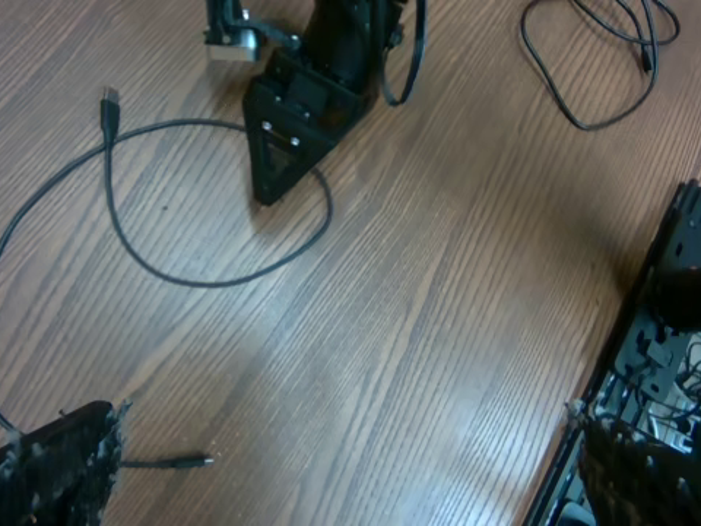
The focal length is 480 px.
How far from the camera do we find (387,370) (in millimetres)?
434

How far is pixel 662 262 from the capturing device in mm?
495

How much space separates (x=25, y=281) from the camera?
1.233ft

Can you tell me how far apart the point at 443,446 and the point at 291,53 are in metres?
0.355

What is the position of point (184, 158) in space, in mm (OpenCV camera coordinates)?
(-145, -92, 419)

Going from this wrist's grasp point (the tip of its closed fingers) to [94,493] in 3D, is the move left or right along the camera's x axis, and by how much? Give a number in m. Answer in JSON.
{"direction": "left", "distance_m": 0.047}

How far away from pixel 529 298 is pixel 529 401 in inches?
3.97

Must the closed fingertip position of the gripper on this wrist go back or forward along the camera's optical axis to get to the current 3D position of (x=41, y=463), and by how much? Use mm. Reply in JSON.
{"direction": "back", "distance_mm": 23}

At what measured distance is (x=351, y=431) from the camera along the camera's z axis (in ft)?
1.372

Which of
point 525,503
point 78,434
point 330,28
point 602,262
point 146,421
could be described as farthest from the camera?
point 602,262

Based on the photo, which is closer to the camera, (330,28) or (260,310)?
(330,28)

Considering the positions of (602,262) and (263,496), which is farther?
(602,262)

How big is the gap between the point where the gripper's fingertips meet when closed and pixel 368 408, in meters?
0.344

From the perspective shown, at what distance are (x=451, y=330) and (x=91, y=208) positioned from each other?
0.337m

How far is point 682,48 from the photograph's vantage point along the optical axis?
578 millimetres

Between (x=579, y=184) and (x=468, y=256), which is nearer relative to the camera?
(x=468, y=256)

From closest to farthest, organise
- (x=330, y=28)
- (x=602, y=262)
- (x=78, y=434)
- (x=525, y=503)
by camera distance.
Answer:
(x=78, y=434) → (x=330, y=28) → (x=525, y=503) → (x=602, y=262)

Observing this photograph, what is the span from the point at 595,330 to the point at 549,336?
0.055 meters

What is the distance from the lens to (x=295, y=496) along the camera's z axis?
400 mm

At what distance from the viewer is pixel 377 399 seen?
0.428 metres

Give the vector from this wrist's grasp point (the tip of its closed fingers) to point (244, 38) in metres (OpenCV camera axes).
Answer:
(-0.076, -0.194, 0.243)

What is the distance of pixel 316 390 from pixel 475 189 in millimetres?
253

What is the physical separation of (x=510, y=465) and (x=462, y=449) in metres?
0.053

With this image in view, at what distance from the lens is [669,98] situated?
0.561m

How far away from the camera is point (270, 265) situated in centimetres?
42.3

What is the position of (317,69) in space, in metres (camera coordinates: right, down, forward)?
(-0.022, -0.133, 0.325)

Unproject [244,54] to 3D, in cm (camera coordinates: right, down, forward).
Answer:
(-7.7, -15.2, 34.7)
